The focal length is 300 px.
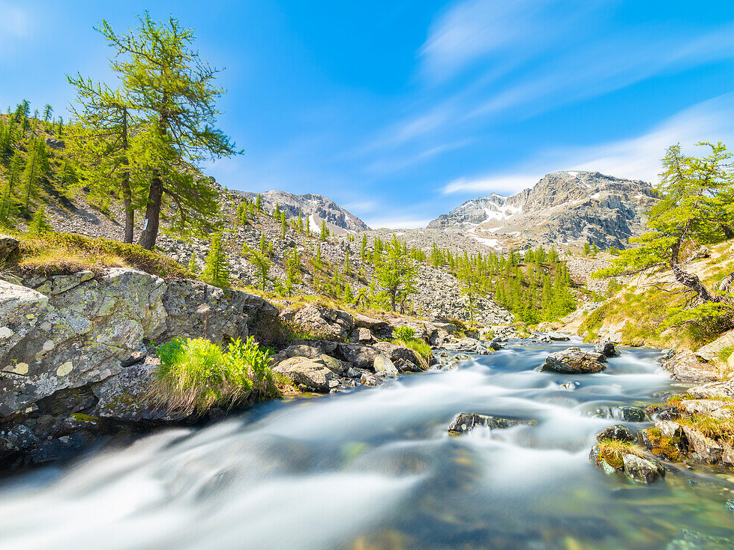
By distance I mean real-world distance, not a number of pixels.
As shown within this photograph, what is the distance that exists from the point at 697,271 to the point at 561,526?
22665 millimetres

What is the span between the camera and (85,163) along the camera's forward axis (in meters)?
13.0

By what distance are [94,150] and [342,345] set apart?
47.6 ft

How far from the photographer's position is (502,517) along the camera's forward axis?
457 centimetres

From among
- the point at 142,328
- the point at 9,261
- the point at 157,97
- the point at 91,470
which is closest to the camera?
the point at 91,470

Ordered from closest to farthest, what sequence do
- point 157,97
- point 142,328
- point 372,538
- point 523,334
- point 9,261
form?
point 372,538
point 9,261
point 142,328
point 157,97
point 523,334

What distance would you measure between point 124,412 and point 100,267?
380 cm

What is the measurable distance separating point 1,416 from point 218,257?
32438mm

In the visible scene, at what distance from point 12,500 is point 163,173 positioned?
41.1 feet

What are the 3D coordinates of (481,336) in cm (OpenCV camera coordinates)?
(1467, 812, 4013)

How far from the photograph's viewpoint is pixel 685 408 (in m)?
6.69

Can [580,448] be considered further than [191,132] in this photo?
No

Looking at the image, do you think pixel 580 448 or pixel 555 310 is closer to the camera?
pixel 580 448

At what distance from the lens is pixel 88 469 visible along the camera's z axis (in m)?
5.24

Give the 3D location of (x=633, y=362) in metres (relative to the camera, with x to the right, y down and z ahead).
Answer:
(11.70, 3.90, 14.07)

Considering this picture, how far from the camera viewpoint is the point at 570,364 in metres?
13.4

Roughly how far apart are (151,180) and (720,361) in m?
22.3

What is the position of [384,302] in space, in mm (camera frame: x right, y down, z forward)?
(2629, 4764, 51630)

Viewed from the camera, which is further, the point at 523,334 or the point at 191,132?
the point at 523,334

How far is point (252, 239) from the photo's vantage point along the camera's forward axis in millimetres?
76228

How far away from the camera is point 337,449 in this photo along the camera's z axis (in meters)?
6.73

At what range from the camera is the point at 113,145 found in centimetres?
1338

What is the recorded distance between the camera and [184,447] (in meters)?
6.22
